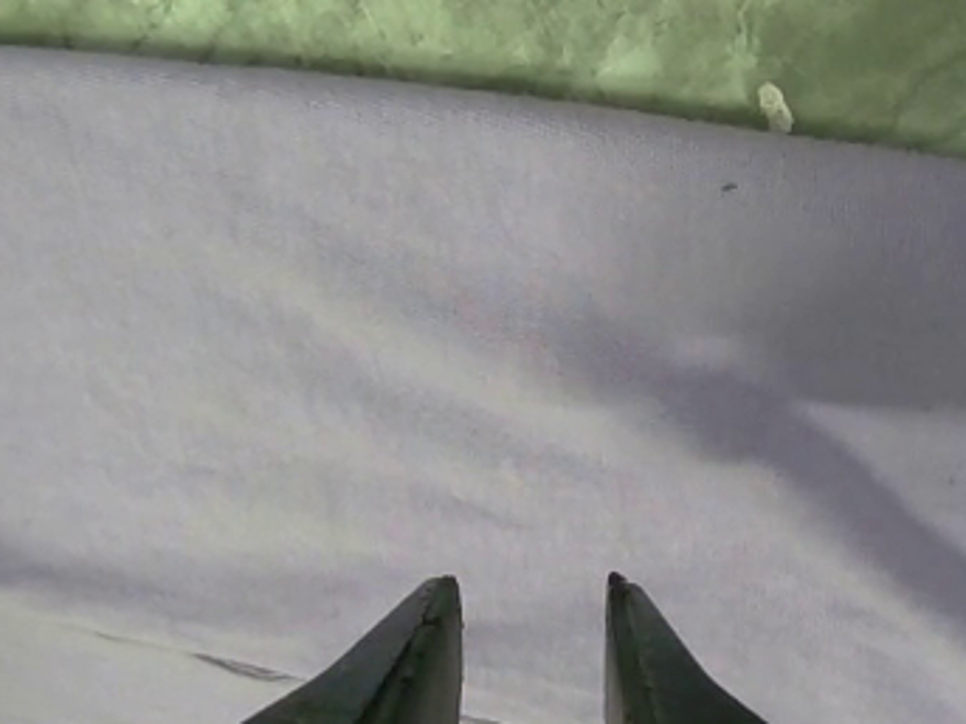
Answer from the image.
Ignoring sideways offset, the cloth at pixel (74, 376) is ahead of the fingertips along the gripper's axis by 6.3 centimetres.
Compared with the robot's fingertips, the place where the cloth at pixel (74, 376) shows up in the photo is higher.
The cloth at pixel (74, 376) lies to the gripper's left.
